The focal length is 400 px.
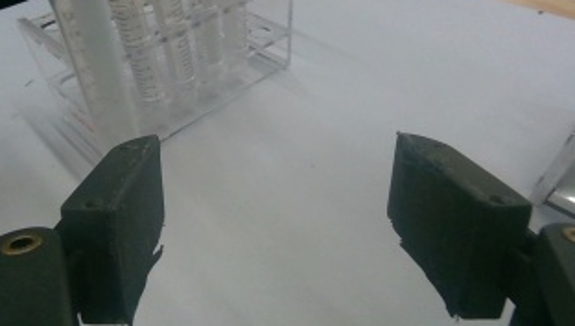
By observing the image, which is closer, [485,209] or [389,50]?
[485,209]

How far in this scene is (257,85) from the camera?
29.8 centimetres

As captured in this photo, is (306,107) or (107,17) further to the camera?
(306,107)

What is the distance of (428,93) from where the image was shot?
29.5 cm

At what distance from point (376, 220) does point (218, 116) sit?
0.125 metres

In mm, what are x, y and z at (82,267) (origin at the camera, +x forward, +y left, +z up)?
(67, 36, -19)

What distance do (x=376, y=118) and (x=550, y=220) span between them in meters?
0.111

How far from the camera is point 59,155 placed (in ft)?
0.799

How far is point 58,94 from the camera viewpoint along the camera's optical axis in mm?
276

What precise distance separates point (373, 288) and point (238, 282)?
63mm

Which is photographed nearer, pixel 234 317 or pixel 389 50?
pixel 234 317

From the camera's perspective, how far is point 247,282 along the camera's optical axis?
0.618ft

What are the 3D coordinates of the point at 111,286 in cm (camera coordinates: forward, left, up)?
(6.9, 3.2, -2.2)

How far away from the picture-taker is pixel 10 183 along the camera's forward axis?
227mm

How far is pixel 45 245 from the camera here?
63mm

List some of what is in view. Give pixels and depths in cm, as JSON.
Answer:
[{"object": "table", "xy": [273, 251], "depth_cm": 20.1}]

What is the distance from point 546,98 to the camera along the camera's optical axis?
0.957ft
